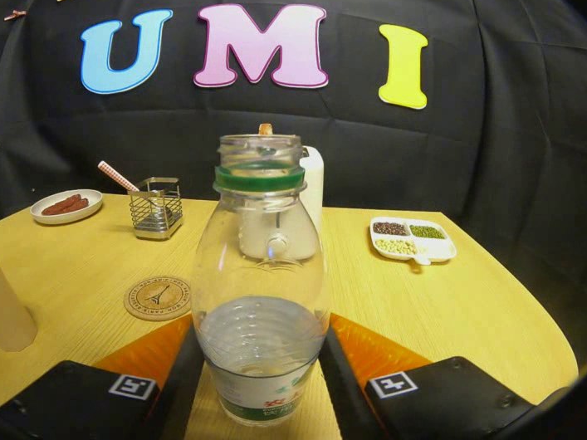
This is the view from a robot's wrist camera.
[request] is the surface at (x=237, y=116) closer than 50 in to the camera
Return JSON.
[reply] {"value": true}
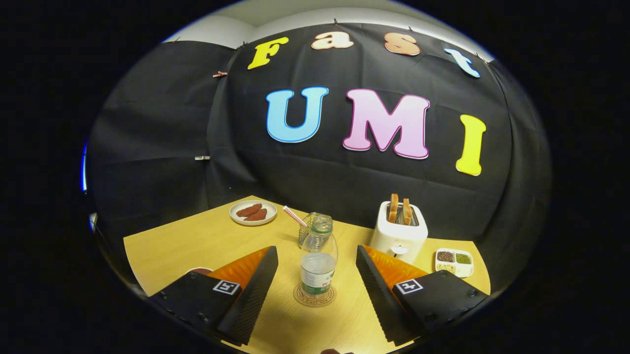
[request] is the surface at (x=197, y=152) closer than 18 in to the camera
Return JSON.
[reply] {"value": false}
